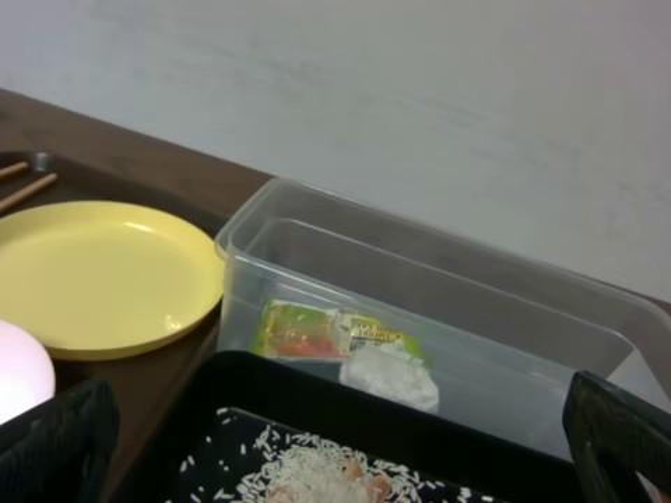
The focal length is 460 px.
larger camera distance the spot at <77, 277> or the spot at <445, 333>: the spot at <77, 277>
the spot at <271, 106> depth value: 0.584 meters
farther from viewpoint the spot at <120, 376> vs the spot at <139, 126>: the spot at <139, 126>
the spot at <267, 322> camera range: 0.279 meters
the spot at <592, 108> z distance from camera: 0.525 meters
